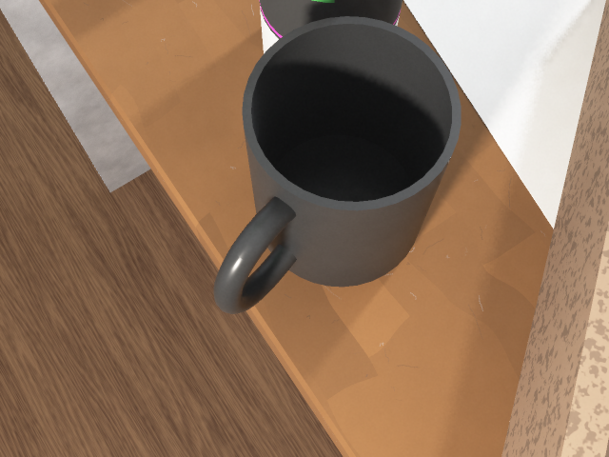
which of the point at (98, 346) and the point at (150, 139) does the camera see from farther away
The point at (98, 346).

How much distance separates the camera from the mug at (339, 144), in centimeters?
33.8 cm.

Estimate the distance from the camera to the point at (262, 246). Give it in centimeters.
24.8 cm.

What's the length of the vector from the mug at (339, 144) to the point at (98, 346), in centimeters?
97.1 cm.

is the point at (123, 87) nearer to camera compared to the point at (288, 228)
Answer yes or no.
No.

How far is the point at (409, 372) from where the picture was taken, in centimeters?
30.8 cm.

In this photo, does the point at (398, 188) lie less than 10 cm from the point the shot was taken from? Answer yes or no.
No.

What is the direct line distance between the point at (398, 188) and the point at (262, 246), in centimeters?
10.2 cm.

